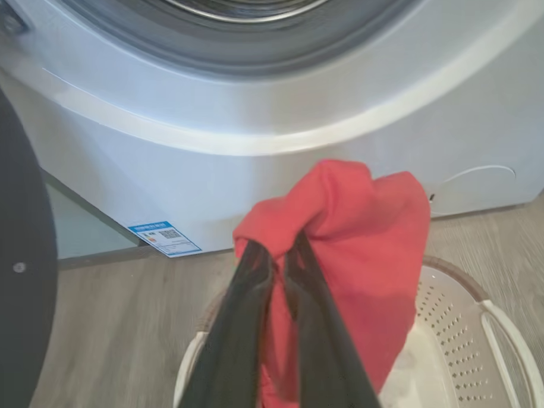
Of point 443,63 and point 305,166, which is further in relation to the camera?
point 305,166

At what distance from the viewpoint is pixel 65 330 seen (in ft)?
1.885

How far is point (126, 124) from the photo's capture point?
0.282m

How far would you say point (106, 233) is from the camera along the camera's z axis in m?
0.468

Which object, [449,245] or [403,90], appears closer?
[403,90]

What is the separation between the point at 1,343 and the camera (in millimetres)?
214

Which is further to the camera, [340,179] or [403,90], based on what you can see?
[403,90]

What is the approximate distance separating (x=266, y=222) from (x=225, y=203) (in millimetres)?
303

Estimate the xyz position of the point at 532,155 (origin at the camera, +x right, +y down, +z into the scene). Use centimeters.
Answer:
(29.7, -5.5, 31.1)

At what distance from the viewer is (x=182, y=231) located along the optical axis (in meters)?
0.457

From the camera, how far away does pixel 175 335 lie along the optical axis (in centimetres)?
48.8

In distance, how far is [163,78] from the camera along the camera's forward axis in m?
0.251

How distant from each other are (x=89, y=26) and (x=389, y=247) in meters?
0.253

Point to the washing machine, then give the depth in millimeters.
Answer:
[266, 140], 307 millimeters

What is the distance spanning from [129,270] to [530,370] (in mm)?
615

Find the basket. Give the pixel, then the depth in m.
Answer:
(462, 329), 0.287 m

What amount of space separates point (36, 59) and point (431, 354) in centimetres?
50.3

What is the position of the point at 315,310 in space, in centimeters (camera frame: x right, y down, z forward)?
(1.0, 2.5, 7.0)

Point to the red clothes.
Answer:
(360, 246)

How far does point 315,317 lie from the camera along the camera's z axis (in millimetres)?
68
